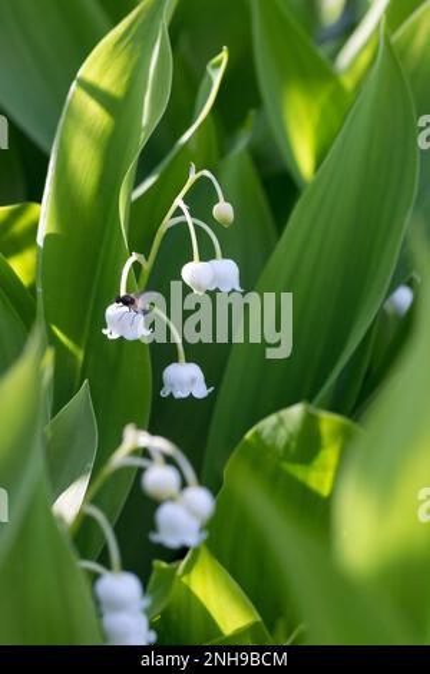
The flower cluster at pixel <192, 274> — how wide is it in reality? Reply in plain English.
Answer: Measured across, the flower cluster at pixel <192, 274> comes to 0.8 inches.
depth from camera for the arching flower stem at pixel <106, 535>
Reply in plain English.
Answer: The distance between the camera and the arching flower stem at pixel <106, 535> comes out to 10.6 inches.
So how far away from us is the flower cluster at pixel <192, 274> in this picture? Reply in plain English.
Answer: The flower cluster at pixel <192, 274> is at a depth of 12.9 inches.
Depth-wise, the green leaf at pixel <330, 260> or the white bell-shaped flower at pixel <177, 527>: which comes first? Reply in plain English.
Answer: In the comparison between the green leaf at pixel <330, 260> and the white bell-shaped flower at pixel <177, 527>, the closer to the camera is the white bell-shaped flower.
